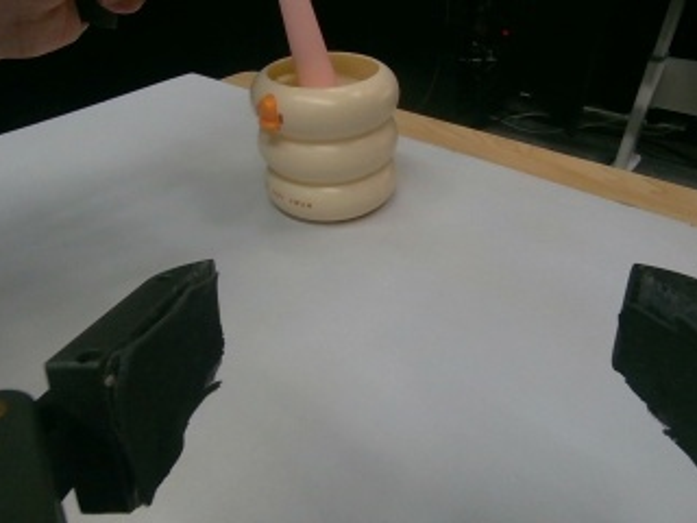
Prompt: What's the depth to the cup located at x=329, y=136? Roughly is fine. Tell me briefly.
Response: Depth: 30 centimetres.

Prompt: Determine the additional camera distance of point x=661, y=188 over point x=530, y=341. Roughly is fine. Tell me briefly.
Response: About 15 centimetres further away.

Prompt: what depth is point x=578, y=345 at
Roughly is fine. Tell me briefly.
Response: Estimated at 25 centimetres.

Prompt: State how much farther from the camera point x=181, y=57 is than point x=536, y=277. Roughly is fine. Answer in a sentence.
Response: It's 55 centimetres deeper.

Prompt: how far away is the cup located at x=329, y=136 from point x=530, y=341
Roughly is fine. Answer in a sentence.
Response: They're about 17 centimetres apart.

